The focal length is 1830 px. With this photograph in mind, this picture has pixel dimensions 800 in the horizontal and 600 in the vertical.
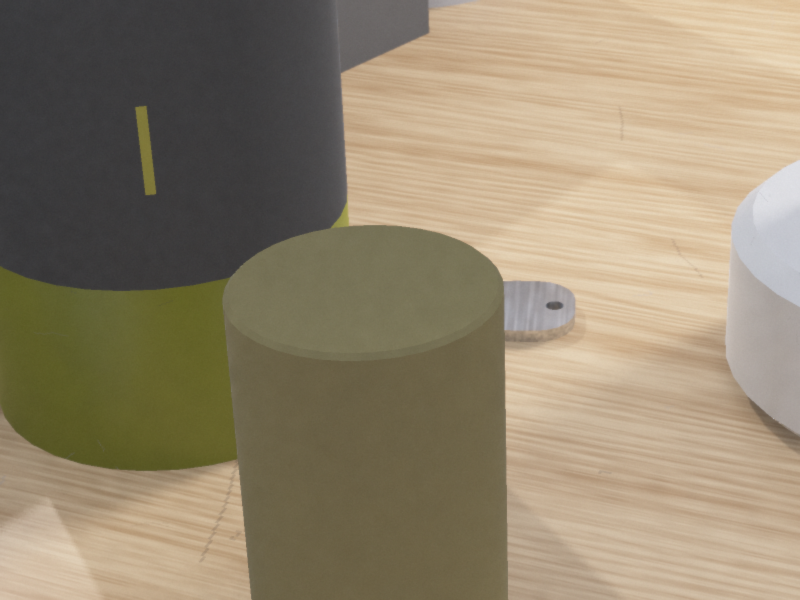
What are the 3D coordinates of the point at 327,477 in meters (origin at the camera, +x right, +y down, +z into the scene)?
(-0.009, 0.023, 0.235)

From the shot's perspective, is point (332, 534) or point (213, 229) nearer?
point (332, 534)

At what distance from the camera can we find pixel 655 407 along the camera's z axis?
371mm

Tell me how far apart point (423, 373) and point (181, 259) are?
0.386ft

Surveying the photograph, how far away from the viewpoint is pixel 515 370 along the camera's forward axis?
1.267 ft

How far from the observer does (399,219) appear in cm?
45.2

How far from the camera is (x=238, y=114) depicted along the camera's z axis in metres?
0.329

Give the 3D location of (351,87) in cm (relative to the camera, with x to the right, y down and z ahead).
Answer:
(-1.4, -6.1, 52.9)

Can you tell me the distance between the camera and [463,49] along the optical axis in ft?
1.814

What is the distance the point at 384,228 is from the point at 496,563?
0.049 meters

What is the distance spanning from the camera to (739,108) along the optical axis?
0.505 metres

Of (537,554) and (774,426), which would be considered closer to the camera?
(537,554)

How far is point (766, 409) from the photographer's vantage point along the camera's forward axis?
360 millimetres

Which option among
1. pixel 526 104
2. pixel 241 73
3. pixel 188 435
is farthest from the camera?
pixel 526 104

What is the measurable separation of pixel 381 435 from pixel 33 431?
0.499ft

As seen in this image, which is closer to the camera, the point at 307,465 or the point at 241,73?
the point at 307,465

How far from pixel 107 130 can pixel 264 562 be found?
104 millimetres

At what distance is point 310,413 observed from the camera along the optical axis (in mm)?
231

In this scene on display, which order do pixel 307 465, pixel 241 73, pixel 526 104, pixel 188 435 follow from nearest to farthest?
1. pixel 307 465
2. pixel 241 73
3. pixel 188 435
4. pixel 526 104

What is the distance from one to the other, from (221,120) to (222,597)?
0.084 meters

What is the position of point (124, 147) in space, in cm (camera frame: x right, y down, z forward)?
(-4.9, -2.7, 32.5)

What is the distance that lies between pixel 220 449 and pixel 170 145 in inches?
2.57

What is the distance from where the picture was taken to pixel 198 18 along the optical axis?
1.040ft
